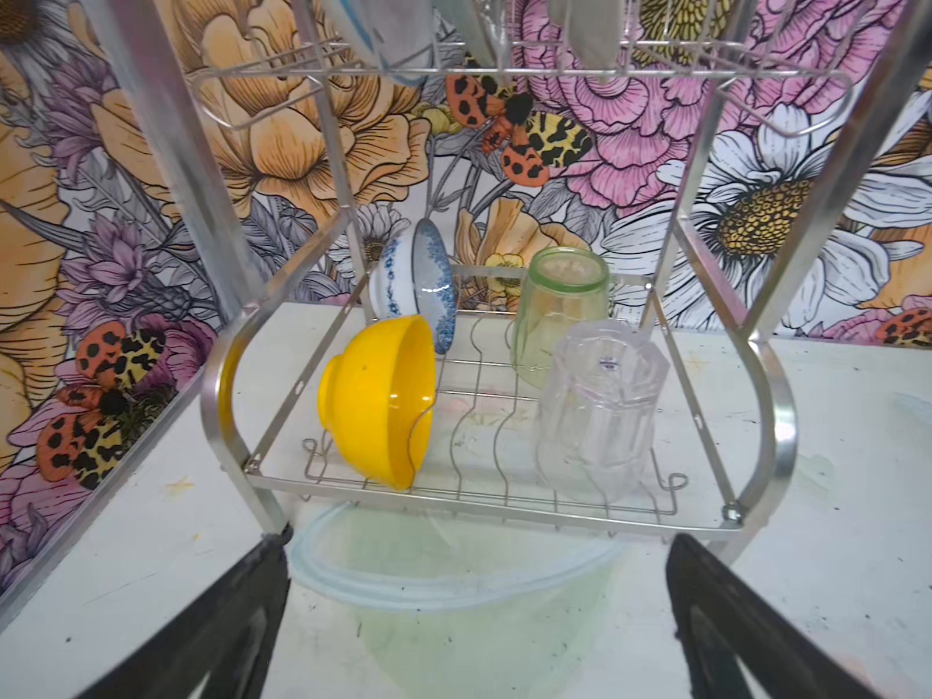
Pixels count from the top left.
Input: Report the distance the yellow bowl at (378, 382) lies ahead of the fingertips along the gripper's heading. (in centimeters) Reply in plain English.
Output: Projected onto the approach axis, the distance from the fingertips to the yellow bowl comes to 12.8 cm.
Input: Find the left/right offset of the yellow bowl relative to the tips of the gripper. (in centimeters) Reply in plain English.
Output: Measured left/right from the fingertips, the yellow bowl sits 5.5 cm to the left.
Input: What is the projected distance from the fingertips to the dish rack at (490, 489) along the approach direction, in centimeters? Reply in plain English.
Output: In the pointing direction, the distance still to close between the jaws and the dish rack is 17.8 cm.
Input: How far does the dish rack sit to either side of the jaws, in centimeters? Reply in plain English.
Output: Lining my fingers up with the dish rack takes a sideways move of 1.3 cm to the right.
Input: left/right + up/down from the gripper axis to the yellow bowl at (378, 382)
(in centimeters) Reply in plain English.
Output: The alignment correction needed for the yellow bowl at (378, 382) in gripper coordinates is 5.5 cm to the left and 3.4 cm down.
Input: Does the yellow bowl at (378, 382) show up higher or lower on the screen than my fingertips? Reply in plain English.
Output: The yellow bowl at (378, 382) is higher in the image.
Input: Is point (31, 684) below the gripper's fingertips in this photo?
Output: Yes.
